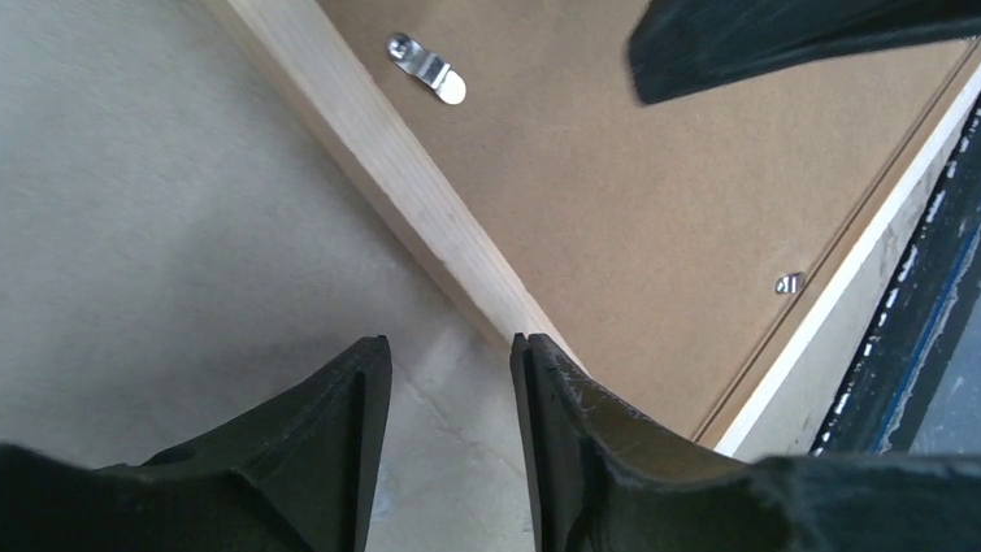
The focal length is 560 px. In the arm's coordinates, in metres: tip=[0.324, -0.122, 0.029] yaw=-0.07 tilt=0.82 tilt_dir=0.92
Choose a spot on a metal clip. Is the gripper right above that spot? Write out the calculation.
Metal clip: at (413, 57)
Where the gripper would land: (427, 331)
Error right in the image: about -0.006 m
Error up in the image: about 0.075 m
Image right, in the arm's axes = (cos(yaw), sin(yaw)) = (cos(-0.07), sin(-0.07)) = (0.998, -0.070)
Image up, in the arm's axes = (-sin(yaw), cos(yaw)) = (0.070, 0.998)
Move = error right * image right + error up * image up = -0.006 * (0.998, -0.070) + 0.075 * (0.070, 0.998) = (-0.001, 0.075) m
New position = tip + move = (0.324, -0.122) + (-0.001, 0.075) = (0.323, -0.047) m
Distance to move = sqrt((-0.001)^2 + 0.075^2) = 0.075 m
Lined up (within 0.02 m)? 0.075 >= 0.02, so no
